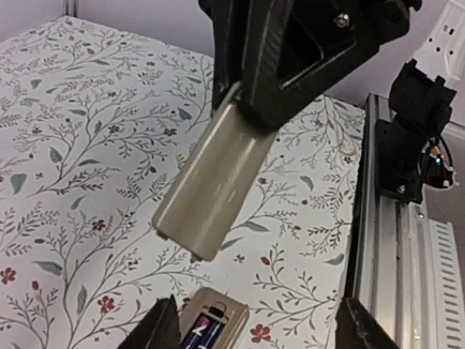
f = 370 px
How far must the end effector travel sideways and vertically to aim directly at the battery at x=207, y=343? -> left: 3.8 centimetres; down: 16.1 centimetres
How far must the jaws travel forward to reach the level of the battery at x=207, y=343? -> about 8.6 centimetres
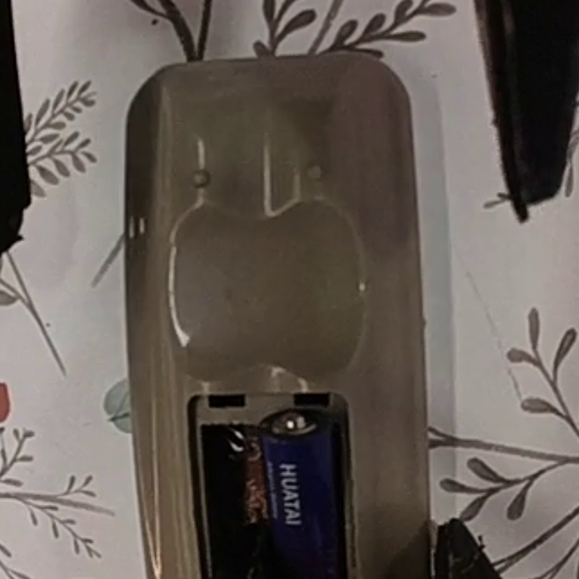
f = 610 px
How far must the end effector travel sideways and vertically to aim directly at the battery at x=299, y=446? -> left: 0.8 centimetres; up: 2.4 centimetres
